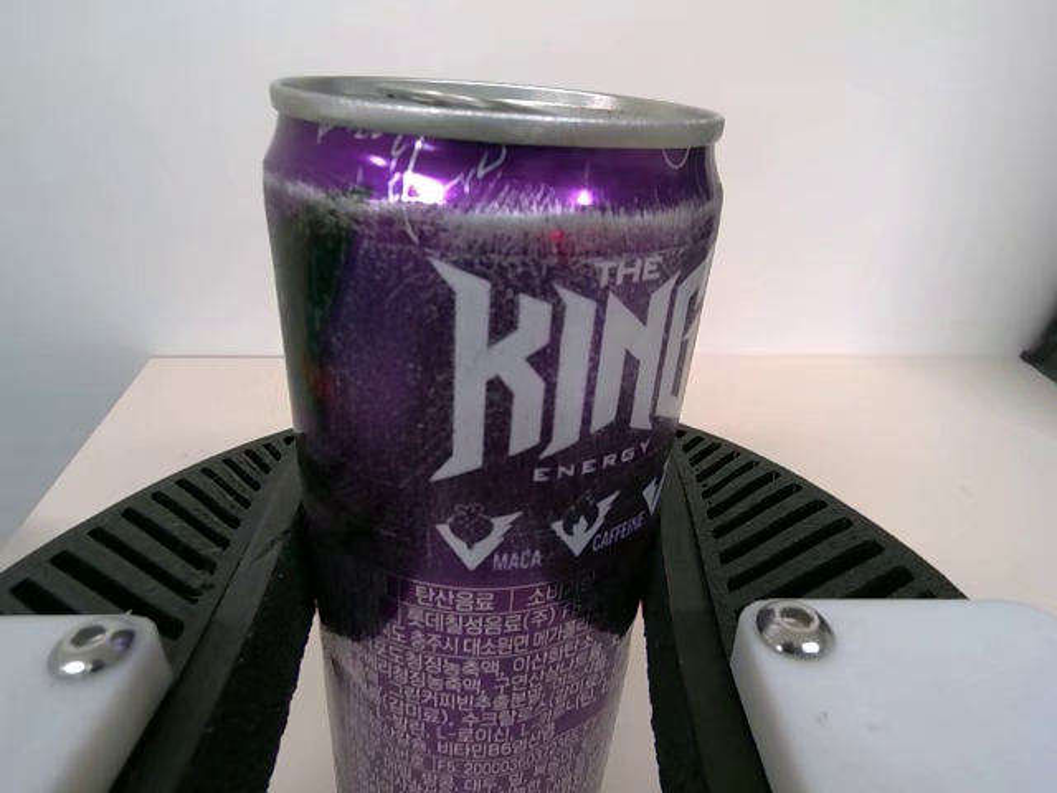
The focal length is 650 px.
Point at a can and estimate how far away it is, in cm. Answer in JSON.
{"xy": [496, 331], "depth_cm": 6.7}
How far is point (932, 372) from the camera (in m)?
0.363
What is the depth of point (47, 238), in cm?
28.3
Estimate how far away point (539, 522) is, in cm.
8.0
